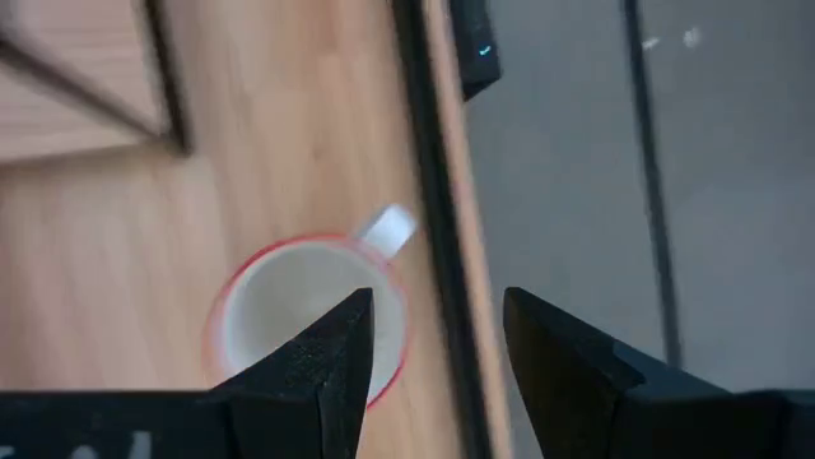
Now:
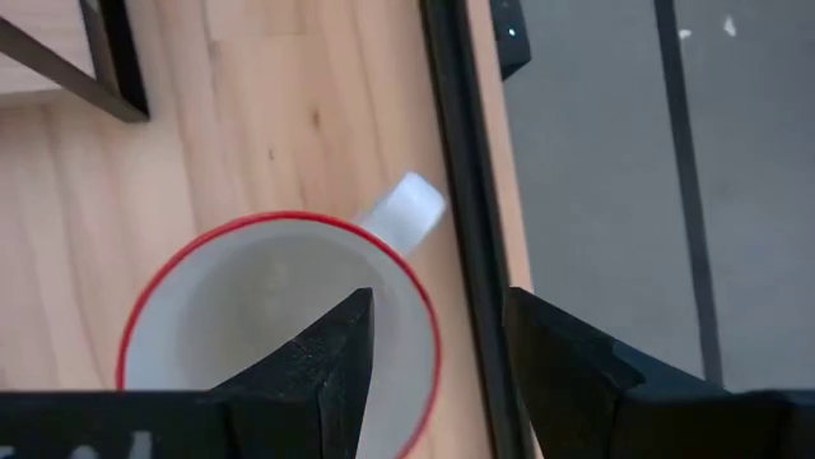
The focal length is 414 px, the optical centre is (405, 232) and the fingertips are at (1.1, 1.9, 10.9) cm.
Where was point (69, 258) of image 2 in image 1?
[131, 267]
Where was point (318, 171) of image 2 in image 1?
[320, 193]
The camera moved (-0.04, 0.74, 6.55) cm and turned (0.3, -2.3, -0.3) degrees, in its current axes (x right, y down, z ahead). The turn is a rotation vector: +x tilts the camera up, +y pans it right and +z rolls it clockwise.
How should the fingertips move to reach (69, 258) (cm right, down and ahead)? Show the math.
In image 1: (131, 267)
Lens distortion: small
With the camera's turn undone = (131, 267) rotated by (-0.3, 2.3, 0.3) degrees = (154, 267)
Disparity in x = 154 - 69 = 85 px
Pixels from centre = 154 - 405 = -251 px
Depth = (focal length × move right - pixels from centre × move ahead) / disparity = (414 × (-0.04) - (-251) × 6.55) / 85 = (-16.56 - (-1644.05)) / 85 = 1627.49 / 85 = 19.1 cm
Right of the camera ≈ -15.8 cm
Down from the camera ≈ 1.2 cm
Offset = (right, down, depth) - fingertips = (-15.8, 1.2, 19.1) - (1.1, 1.9, 10.9) = (-16.9, -0.7, 8.2) cm
Would the fingertips close on that exact spot? no
